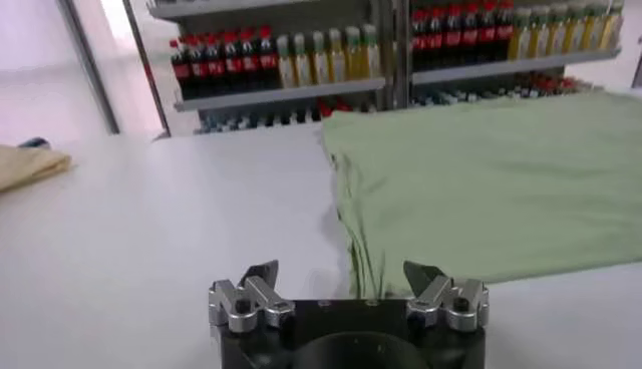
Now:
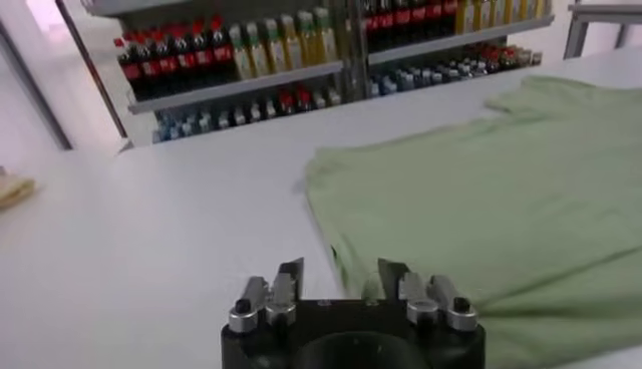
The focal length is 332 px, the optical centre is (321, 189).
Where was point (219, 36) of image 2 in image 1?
[266, 44]
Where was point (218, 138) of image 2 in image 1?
[246, 136]
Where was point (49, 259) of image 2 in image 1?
[60, 230]
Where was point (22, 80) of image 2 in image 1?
[88, 74]
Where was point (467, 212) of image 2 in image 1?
[498, 234]
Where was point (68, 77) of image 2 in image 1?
[128, 74]
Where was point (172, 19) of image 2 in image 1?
[226, 26]
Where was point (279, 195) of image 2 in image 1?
[295, 194]
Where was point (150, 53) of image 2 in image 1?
[201, 56]
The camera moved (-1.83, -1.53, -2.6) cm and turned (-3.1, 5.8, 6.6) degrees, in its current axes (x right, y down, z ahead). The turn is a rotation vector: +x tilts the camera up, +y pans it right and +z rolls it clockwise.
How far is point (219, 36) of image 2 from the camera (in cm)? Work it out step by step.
Match in image 1: (266, 44)
Lens distortion: small
Corrected for the turn = (266, 44) rotated by (3.1, -5.8, -6.6) degrees = (211, 28)
Parallax in x = 211 − 219 = -8 px, too small to triangulate
Depth by eye ≈ 127.6 cm
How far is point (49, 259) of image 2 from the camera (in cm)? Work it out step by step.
Match in image 1: (60, 230)
Lens distortion: small
Corrected for the turn = (60, 230) rotated by (3.1, -5.8, -6.6) degrees = (9, 249)
Parallax in x = 9 − 49 = -40 px
Pixels from centre = 9 − 321 = -312 px
Depth = (focal length × move right − pixels from centre × move ahead) / parallax = (332 × (-1.83) − (-312) × (-2.6)) / (-40) = (-607.56 − 811.2) / (-40) = -1418.76 / (-40) = 35.5 cm
